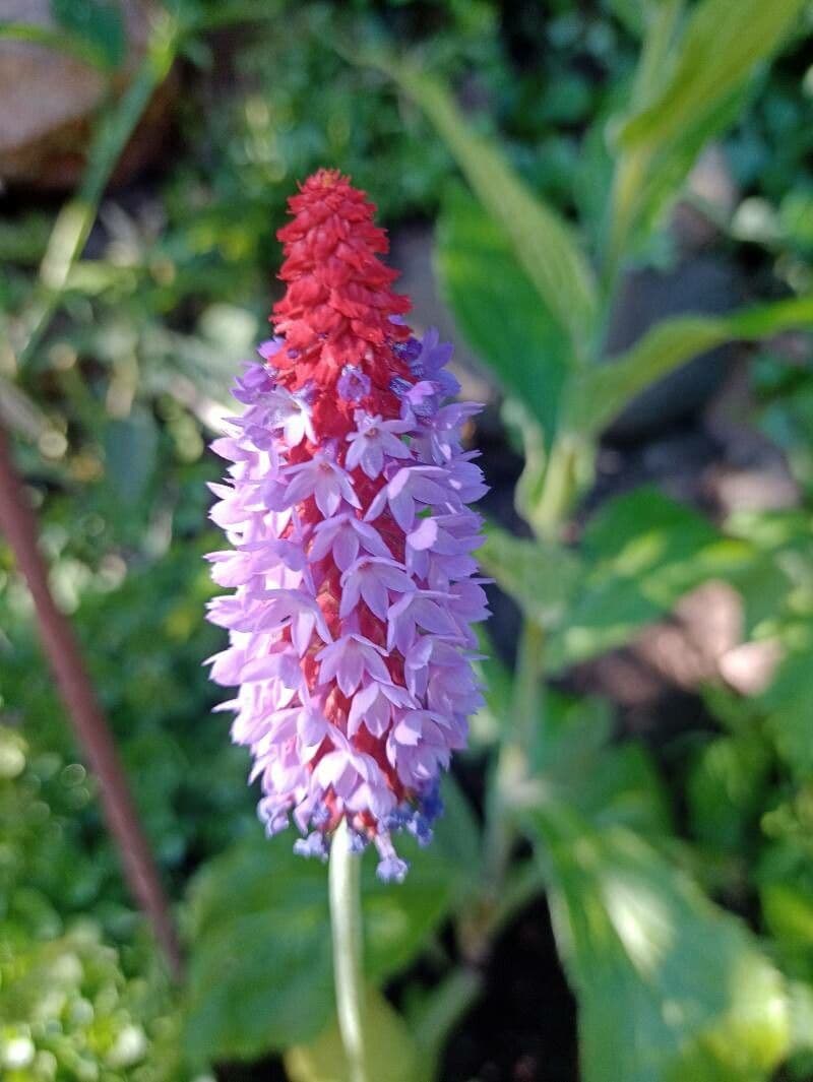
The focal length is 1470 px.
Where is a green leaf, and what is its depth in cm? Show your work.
Position in the image: (510, 204)
Opposite edges: (388, 55), (592, 328)
Apparent size = √((592 - 388)² + (328 - 55)²) = 341 px
Actual size ≈ 5.5 cm
Depth = focal length × actual size / apparent size = 1470 × 5.5 / 341 = 23.7 cm
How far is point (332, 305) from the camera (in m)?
0.162
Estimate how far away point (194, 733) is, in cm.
30.5
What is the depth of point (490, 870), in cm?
27.8
